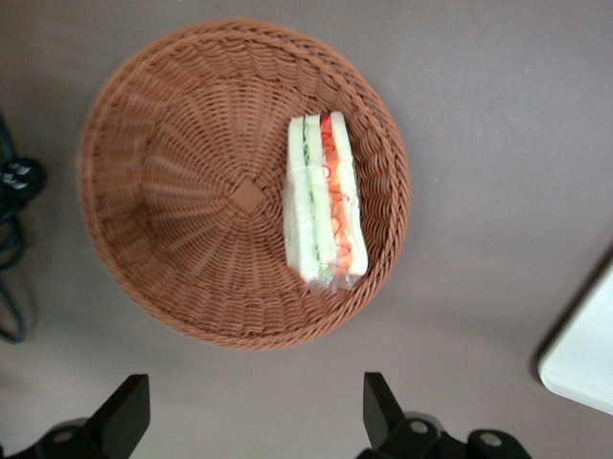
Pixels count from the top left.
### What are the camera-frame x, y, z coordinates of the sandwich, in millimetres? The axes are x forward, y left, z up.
(282, -11, 27)

